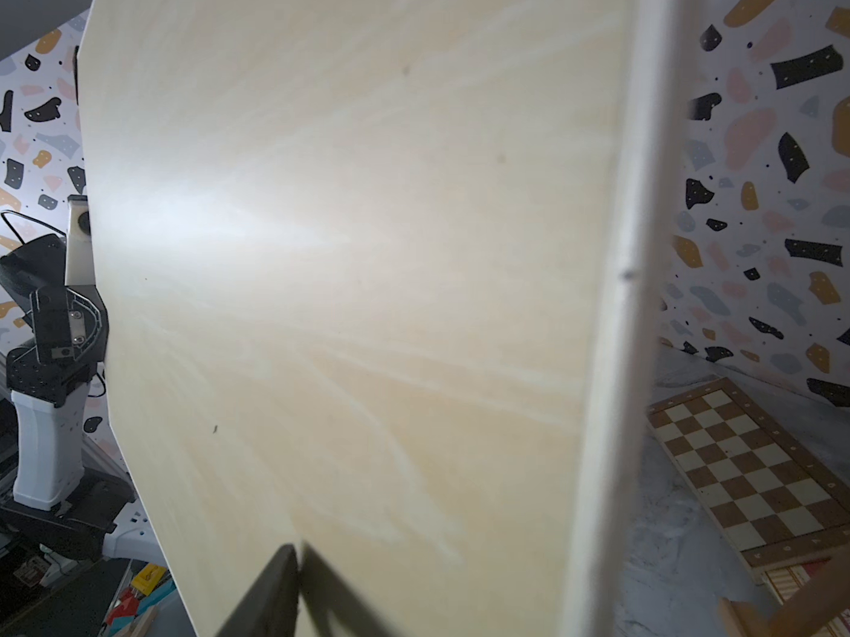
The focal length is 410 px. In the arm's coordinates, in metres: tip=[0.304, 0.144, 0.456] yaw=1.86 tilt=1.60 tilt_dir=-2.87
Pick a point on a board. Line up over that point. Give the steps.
Board: at (375, 219)
Where the gripper would land: (404, 564)
Gap right in the picture ≈ 0.030 m, ignoring height (the point only appears left of the landing spot because of the viewpoint)
Gap up in the picture ≈ -0.005 m, ignoring height (the point only appears above the landing spot because of the viewpoint)
Picture right, in the arm's axes = (cos(yaw), sin(yaw)) = (cos(1.86), sin(1.86)) = (-0.285, 0.958)
Picture up, in the arm's axes = (-sin(yaw), cos(yaw)) = (-0.958, -0.285)
Move = gap right × picture right + gap up × picture up = 0.030 × (-0.285, 0.958) + (-0.005) × (-0.958, -0.285) = (-0.004, 0.030) m
New position = tip + move = (0.304, 0.144) + (-0.004, 0.030) = (0.300, 0.174) m
Distance to move = √((-0.004)² + 0.030²) = 0.030 m
Already lined up (within 0.02 m)? 0.030 ≥ 0.02, so no
